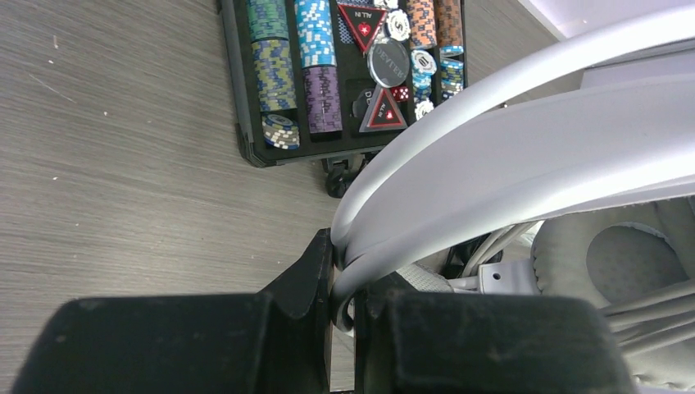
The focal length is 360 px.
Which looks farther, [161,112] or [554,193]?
[161,112]

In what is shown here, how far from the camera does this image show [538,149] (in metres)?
0.080

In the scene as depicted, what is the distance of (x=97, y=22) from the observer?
0.321 meters

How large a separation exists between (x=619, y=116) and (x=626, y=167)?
0.016 metres

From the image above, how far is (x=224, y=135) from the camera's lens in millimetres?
390

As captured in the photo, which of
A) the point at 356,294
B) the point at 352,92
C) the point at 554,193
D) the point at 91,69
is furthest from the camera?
the point at 352,92

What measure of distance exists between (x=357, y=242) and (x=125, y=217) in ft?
1.069

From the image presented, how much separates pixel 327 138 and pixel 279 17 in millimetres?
131

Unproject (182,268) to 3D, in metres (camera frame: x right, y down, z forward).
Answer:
(-0.178, 0.074, 0.381)

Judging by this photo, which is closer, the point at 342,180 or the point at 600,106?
the point at 600,106

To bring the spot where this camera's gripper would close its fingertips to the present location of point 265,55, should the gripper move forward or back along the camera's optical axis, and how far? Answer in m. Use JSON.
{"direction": "forward", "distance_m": 0.192}

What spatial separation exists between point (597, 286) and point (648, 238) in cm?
3.7

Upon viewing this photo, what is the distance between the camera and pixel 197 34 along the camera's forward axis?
36.6cm

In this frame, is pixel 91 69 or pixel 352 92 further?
pixel 352 92

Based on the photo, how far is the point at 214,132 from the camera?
1.261 feet

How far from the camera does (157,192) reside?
0.362m

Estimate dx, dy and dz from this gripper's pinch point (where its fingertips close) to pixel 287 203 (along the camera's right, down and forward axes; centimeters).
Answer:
(-7.2, -1.2, 29.0)

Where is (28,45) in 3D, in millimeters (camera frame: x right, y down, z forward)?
(-271, -130, 298)

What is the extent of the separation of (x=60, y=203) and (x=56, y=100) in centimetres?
9.2

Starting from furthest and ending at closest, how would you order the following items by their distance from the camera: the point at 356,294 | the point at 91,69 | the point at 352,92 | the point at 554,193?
1. the point at 352,92
2. the point at 91,69
3. the point at 356,294
4. the point at 554,193

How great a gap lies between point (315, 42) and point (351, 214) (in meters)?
0.302

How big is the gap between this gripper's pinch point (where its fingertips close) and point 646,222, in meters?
0.164

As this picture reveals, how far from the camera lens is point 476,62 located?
59.3cm

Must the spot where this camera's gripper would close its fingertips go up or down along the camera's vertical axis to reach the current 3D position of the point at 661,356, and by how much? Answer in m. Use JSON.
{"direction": "down", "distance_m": 0.054}

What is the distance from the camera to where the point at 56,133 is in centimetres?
31.4

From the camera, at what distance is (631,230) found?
0.187 metres

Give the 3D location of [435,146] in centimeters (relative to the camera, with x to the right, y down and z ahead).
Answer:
(2.6, -1.5, 10.3)
